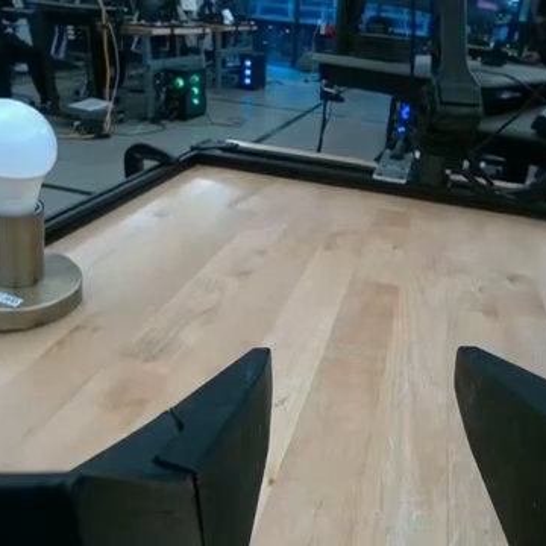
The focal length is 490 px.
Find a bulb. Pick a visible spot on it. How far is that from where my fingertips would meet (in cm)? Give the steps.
Where the fingertips would meet: pixel (362, 364), depth: about 11.0 cm
Bulb: pixel (6, 137), depth: about 32.1 cm
Ahead = object depth - fingertip depth = 32.1 - 11.0 = 21.1 cm
Right of the fingertips: about -21.4 cm
Down from the fingertips: about -11.2 cm
Total distance = sqrt(ahead^2 + right^2 + down^2) = sqrt(21.1^2 + (-21.4)^2 + (-11.2)^2) = 32.1 cm
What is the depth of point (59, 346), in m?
0.359
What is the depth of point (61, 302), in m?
0.380
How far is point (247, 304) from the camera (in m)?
0.433
